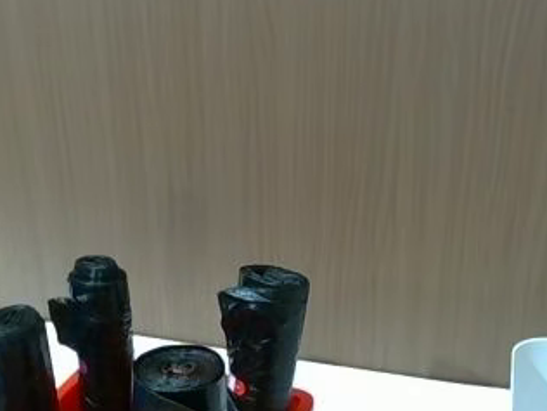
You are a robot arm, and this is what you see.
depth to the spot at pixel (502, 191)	0.557 m
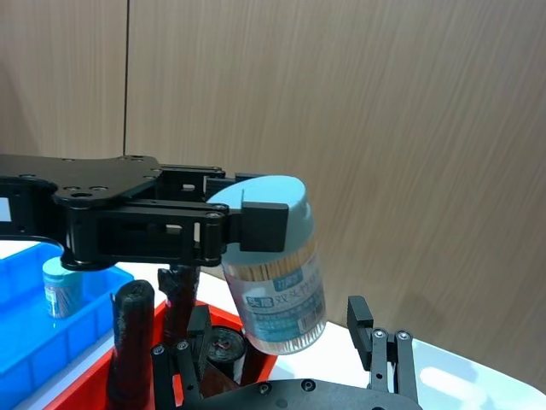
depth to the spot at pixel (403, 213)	0.515 m
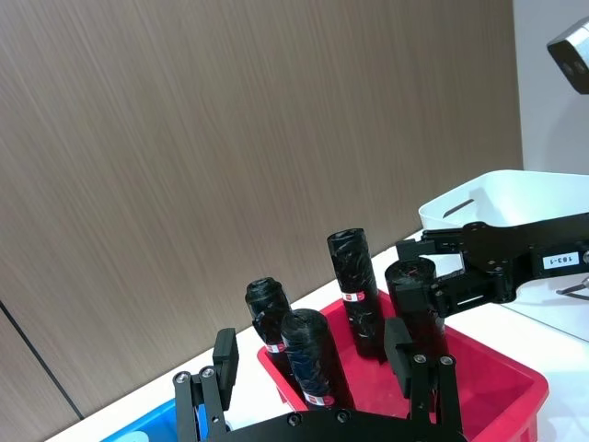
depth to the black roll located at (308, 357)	0.290 m
